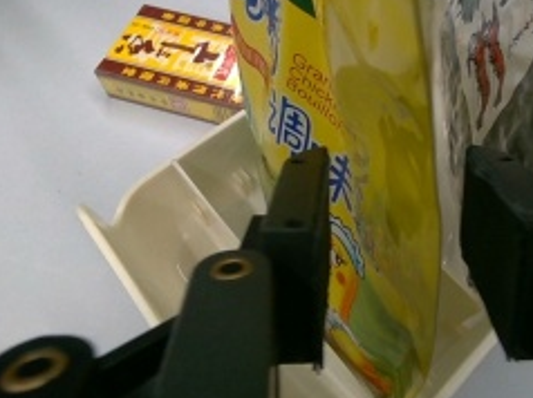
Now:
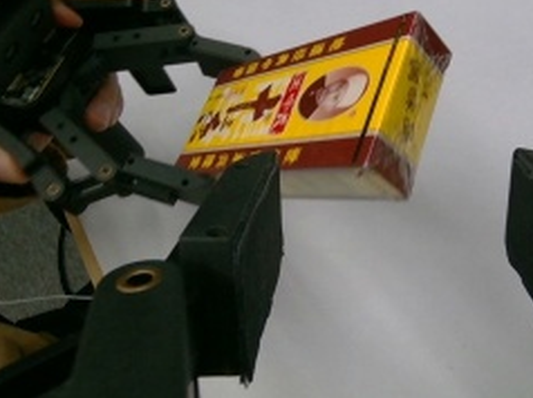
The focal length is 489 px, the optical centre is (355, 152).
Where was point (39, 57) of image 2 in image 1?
out of view
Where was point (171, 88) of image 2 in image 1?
out of view
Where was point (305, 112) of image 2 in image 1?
moved
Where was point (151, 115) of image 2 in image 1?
out of view
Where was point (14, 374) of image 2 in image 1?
on the gripper
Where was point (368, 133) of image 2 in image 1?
moved
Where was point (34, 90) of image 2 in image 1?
out of view
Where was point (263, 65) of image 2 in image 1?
moved
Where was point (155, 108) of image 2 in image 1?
out of view
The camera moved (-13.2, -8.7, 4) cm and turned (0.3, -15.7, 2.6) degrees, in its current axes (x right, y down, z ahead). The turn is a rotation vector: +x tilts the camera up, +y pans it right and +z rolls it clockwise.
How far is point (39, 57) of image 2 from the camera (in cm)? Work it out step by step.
In image 1: out of view, so can't triangulate
Depth ≈ 22.5 cm
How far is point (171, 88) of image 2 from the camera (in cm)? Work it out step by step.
In image 1: out of view, so can't triangulate
Depth ≈ 28.2 cm
